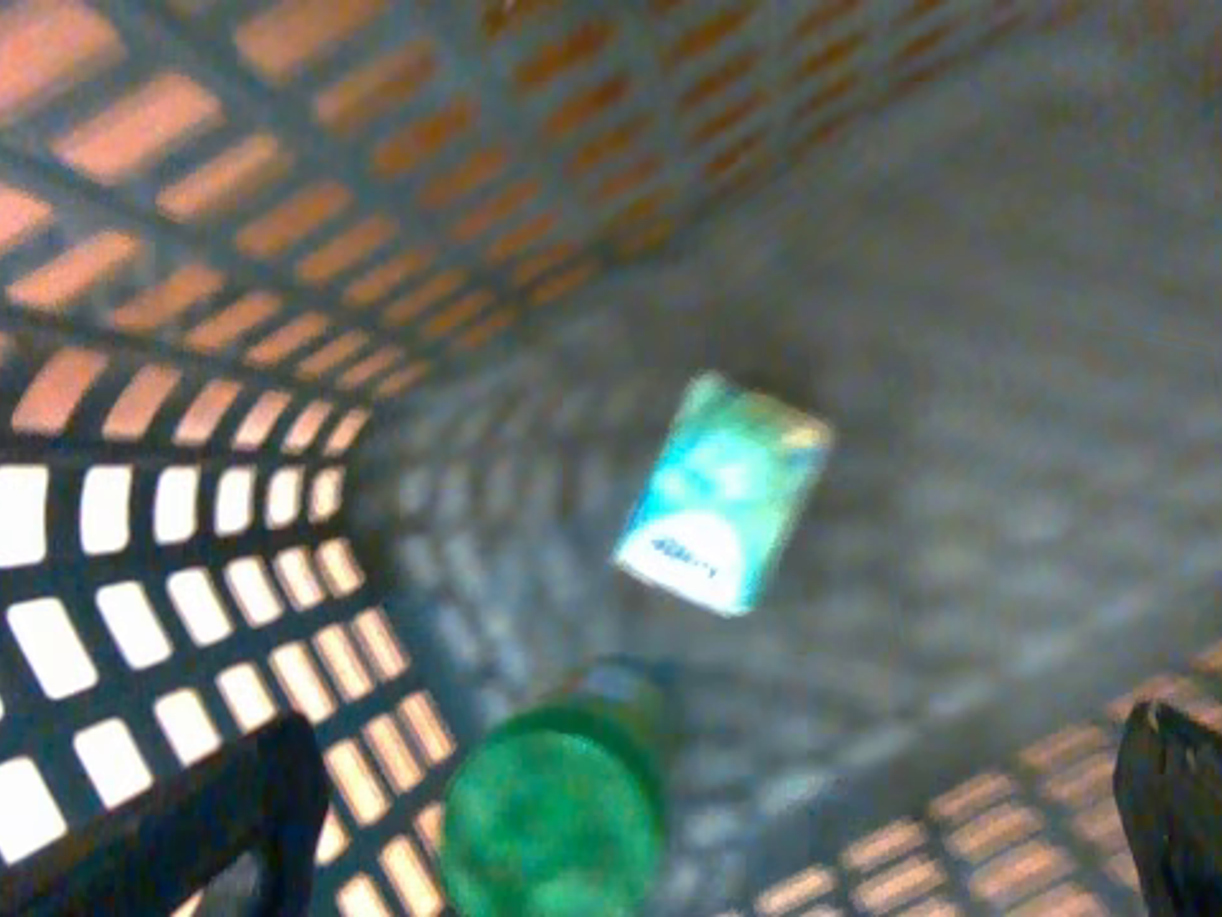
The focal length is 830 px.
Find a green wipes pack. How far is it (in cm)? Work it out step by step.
Pixel: (744, 447)
Endpoints: (681, 593), (767, 398)
Size in the image = sqrt((767 - 681)^2 + (593 - 398)^2) = 213 px
Real size ≈ 7.9 cm
Distance from the camera = focal length * real size / size in the image = 830 * 7.9 / 213 = 30.8 cm
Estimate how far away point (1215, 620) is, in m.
0.31
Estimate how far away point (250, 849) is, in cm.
8.1
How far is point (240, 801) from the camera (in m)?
0.08
